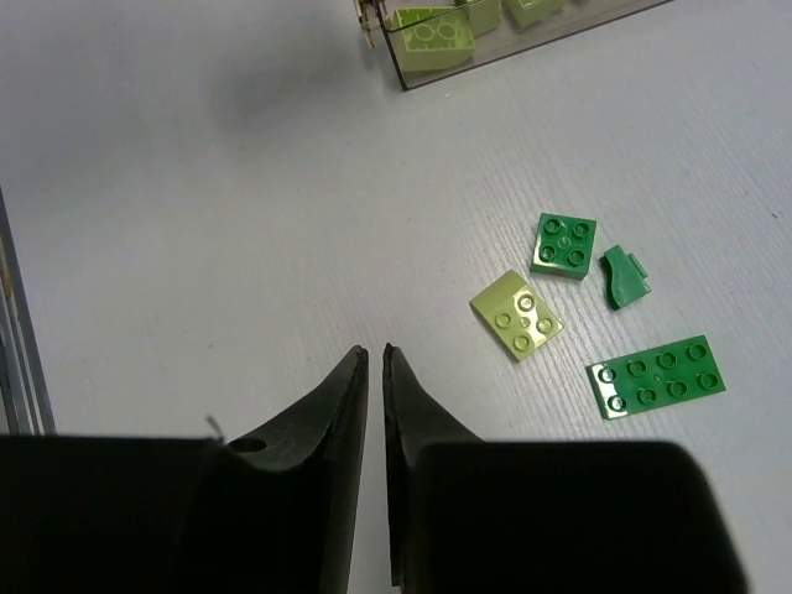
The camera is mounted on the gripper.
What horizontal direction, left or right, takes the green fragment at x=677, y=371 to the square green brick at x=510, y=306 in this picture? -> Left
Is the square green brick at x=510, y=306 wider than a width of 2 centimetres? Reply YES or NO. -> YES
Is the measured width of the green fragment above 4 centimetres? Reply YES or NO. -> NO
